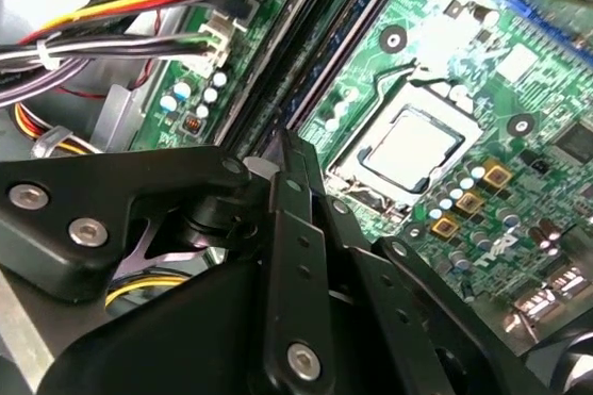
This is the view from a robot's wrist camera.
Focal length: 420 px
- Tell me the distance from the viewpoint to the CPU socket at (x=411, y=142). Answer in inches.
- About 7.9 inches.
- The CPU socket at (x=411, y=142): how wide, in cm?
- About 5.6 centimeters.
